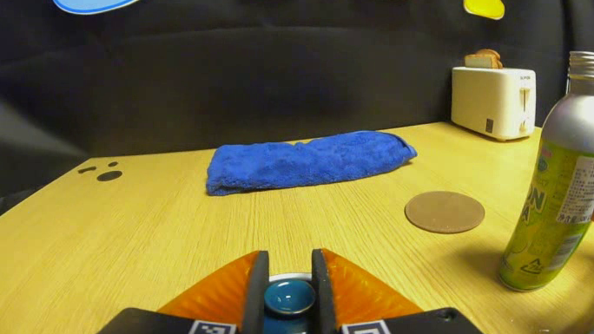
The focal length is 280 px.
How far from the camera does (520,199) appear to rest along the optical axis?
28.2 centimetres

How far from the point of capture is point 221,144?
23.24 inches

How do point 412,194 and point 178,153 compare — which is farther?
point 178,153

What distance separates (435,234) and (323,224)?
12.8 centimetres

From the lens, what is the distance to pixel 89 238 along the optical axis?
10.46 inches

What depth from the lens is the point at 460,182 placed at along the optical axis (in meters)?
0.36

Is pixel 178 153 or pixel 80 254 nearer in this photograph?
pixel 80 254

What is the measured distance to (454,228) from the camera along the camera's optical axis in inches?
10.21

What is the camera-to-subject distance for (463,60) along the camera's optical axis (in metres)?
0.56

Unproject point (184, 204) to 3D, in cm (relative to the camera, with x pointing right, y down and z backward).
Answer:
(-16.3, 6.7, -37.8)

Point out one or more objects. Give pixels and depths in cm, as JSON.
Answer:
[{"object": "tabletop", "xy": [153, 234], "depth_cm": 29.6}, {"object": "teacup lid", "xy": [289, 296], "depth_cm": 11.3}]

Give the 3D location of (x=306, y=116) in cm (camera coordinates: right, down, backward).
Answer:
(2.0, -12.2, -58.2)

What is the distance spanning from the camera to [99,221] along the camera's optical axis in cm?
30.9

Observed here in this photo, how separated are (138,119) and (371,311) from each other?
589 mm

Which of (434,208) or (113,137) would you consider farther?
(113,137)

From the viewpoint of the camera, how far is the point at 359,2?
0.45 meters

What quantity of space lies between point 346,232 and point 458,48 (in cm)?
59.1

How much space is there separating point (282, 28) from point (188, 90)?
23.6cm
